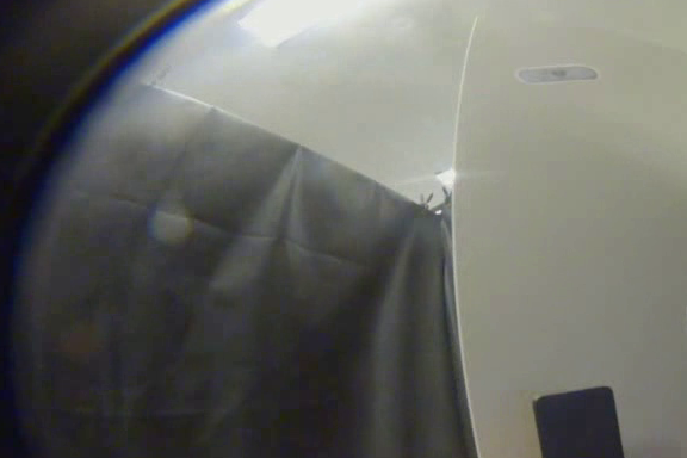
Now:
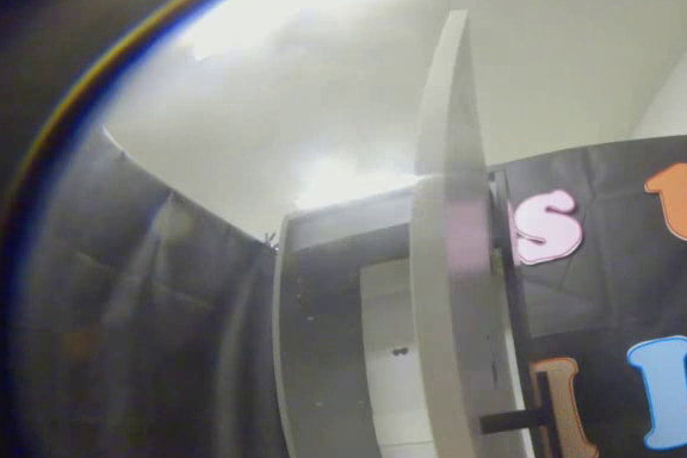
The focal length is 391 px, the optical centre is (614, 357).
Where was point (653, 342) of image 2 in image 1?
out of view
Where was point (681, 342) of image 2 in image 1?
out of view
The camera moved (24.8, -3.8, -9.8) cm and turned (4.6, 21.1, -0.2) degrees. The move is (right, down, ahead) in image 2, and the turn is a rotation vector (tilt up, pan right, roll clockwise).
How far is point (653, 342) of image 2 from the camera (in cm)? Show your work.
In image 1: out of view, so can't triangulate
Estimated depth ~ 93.7 cm
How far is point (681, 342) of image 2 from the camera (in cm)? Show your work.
In image 1: out of view, so can't triangulate
Estimated depth ~ 92.9 cm
